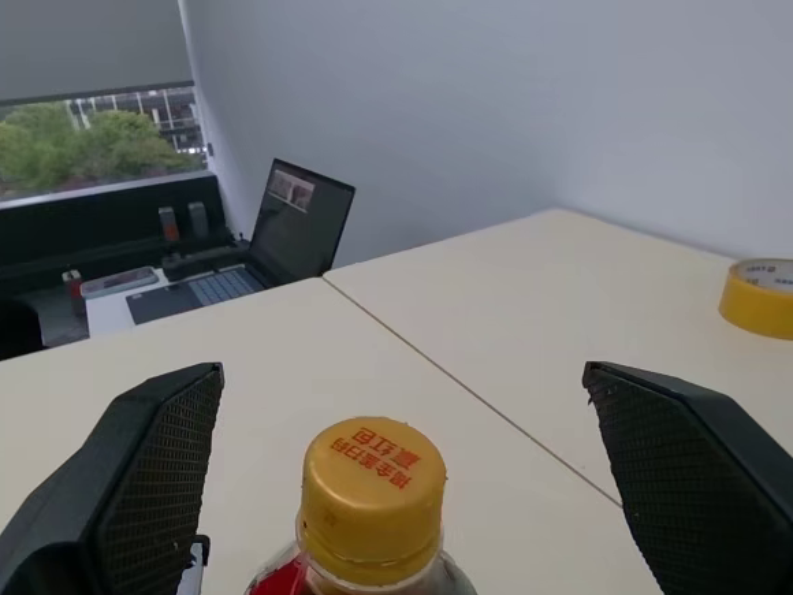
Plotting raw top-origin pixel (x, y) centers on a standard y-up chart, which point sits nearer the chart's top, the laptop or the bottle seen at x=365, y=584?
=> The bottle.
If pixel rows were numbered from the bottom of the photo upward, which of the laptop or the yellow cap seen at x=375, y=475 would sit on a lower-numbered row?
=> The yellow cap.
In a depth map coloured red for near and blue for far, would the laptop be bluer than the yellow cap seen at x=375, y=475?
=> Yes.
